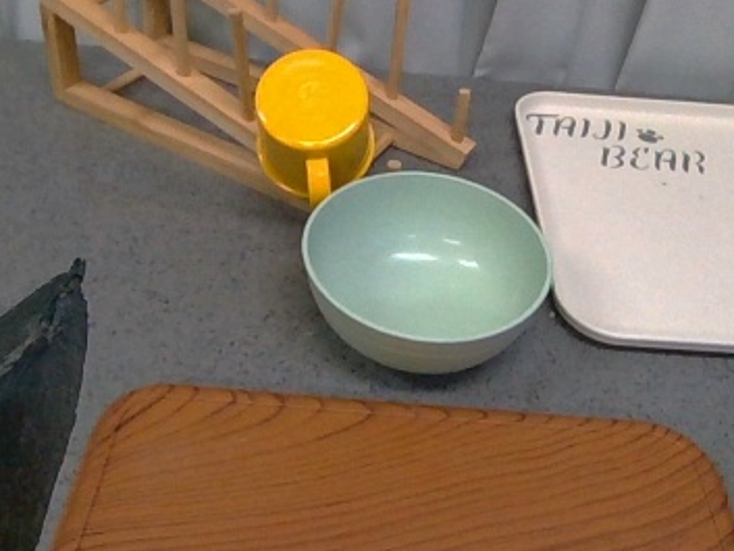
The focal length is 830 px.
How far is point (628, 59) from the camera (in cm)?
71.7
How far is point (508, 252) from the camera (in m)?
0.49
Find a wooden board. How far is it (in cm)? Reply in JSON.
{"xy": [391, 514], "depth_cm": 37.5}
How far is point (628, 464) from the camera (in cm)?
40.4
